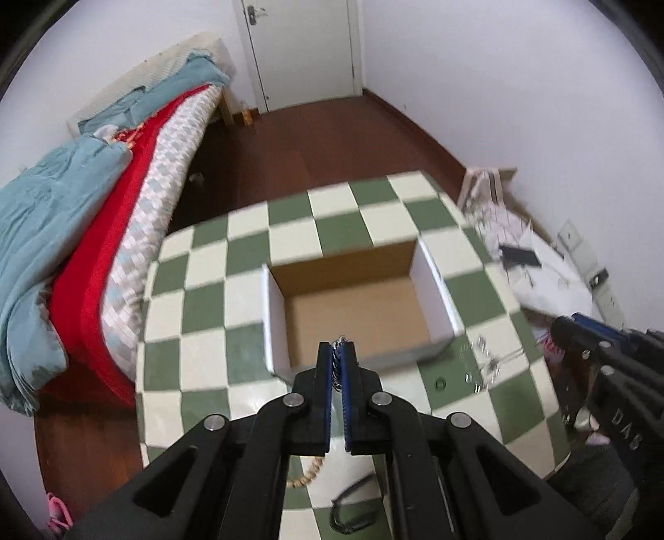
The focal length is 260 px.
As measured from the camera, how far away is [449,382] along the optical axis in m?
0.258

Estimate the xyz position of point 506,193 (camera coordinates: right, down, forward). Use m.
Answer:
(0.630, -0.322, 0.736)

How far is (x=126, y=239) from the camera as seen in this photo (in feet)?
1.370

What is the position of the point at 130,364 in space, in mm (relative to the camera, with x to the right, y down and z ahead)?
(-365, 148, 331)

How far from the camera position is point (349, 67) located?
1599mm

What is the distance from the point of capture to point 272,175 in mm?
1242

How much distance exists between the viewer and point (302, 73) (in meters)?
1.582

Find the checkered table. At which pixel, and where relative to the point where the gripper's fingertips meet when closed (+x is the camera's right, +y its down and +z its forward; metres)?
[208, 303], offset (-0.185, -0.003, 0.210)

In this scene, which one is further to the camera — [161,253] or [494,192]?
[494,192]

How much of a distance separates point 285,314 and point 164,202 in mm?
499

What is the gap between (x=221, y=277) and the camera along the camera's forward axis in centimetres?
36.3

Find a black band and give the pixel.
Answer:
[353,515]

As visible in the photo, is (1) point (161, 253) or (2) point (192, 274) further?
(1) point (161, 253)

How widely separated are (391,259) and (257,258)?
7.90 inches

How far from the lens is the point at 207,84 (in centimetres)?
114.3

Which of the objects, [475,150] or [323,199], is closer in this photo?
[323,199]

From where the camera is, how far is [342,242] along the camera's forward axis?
1.237 ft

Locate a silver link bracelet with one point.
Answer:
(482, 362)

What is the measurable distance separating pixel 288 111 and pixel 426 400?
7.272 feet

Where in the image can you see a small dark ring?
(440, 383)

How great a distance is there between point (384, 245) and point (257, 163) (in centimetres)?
133.8

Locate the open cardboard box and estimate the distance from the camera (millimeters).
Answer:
(361, 308), 318 millimeters
